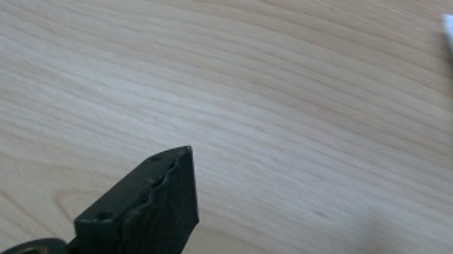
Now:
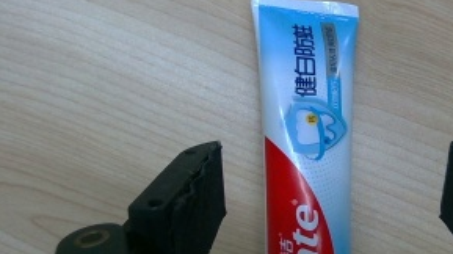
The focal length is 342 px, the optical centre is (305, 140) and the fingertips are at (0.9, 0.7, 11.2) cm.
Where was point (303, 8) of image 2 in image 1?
out of view
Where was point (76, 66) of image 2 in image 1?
[264, 94]
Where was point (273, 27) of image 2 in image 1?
out of view
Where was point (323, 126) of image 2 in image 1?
out of view
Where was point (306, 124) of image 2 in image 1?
out of view
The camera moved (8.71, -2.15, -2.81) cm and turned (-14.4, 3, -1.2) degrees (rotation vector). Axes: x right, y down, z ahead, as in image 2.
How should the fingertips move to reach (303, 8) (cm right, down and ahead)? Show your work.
Same point in image 1: out of view, so can't triangulate
Estimated depth: about 17.8 cm
Right of the camera = (x - centre x) * depth / focal length = (303 - 305) * 17.8 / 342 = -0.1 cm
Down from the camera = (y - centre y) * depth / focal length = (8 - 140) * 17.8 / 342 = -6.9 cm
From the fingertips = (right, down, depth) - fingertips = (-0.1, -6.9, 17.8) - (0.9, 0.7, 11.2) = (-1.0, -7.6, 6.6) cm
Would closing now pinch that exact spot? no
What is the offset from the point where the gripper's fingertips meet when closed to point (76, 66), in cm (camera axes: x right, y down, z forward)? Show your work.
Same point in image 1: (264, 94)
Lens distortion: small
Without the rotation = (264, 94) rotated by (14.4, -3, 1.2) degrees = (244, -1)
Disparity in x = 244 - 76 = 168 px
Pixels from centre = 244 - 305 = -61 px
Depth = (focal length * move right - pixels from centre * move ahead) / disparity = (342 * 8.71 - (-61) * (-2.81)) / 168 = (2978.82 - 171.41) / 168 = 2807.41 / 168 = 16.7 cm
Right of the camera = (x - centre x) * depth / focal length = (76 - 305) * 16.7 / 342 = -11.2 cm
Down from the camera = (y - centre y) * depth / focal length = (66 - 140) * 16.7 / 342 = -3.6 cm
From the fingertips = (right, down, depth) - fingertips = (-11.2, -3.6, 16.7) - (0.9, 0.7, 11.2) = (-12.1, -4.3, 5.5) cm
Would closing now pinch that exact spot? no
